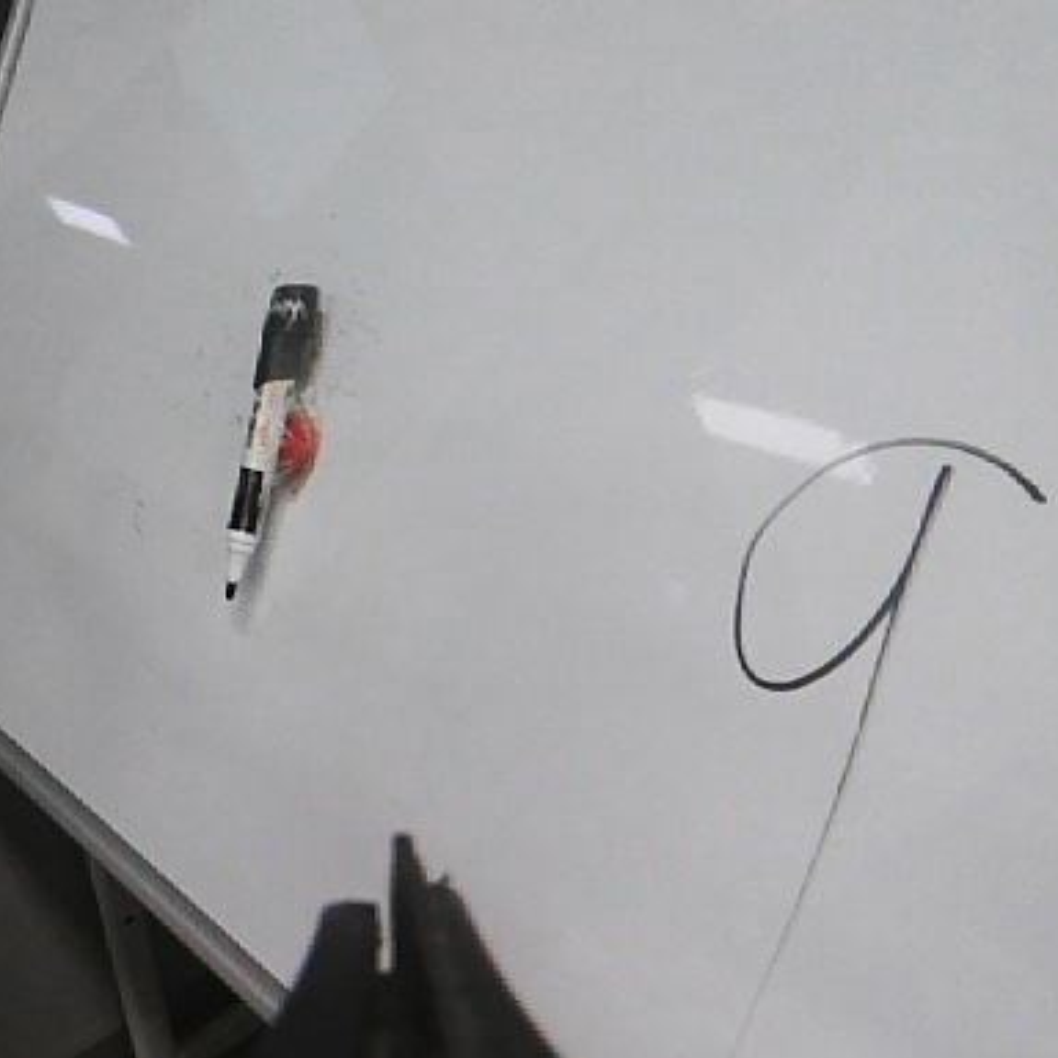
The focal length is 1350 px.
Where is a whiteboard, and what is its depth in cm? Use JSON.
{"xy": [648, 260], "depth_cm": 48.6}
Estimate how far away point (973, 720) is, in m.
0.394
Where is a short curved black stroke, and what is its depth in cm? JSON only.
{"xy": [907, 442], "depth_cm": 41.5}
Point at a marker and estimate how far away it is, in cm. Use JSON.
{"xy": [293, 315], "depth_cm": 59.0}
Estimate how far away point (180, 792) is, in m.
0.656
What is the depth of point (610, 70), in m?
0.503
